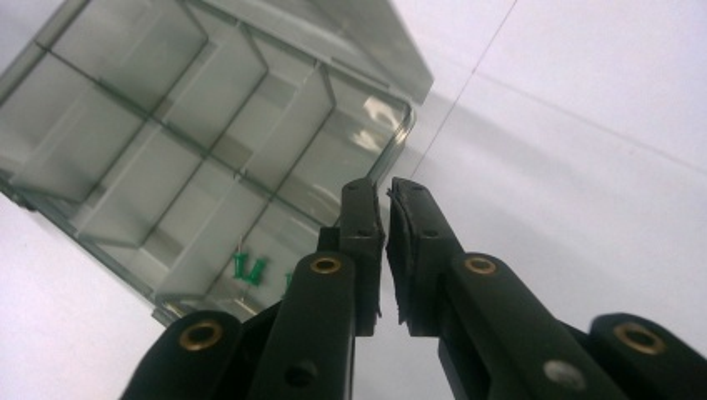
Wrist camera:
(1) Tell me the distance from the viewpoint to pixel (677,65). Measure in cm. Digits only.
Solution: 18.7
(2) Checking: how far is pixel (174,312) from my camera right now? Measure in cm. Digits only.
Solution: 15.5
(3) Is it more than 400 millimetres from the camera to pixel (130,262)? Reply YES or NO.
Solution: NO
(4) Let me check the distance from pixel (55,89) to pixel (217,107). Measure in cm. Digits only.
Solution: 9.8
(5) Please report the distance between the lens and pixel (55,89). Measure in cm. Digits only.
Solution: 20.5
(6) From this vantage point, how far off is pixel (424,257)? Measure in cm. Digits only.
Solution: 7.8
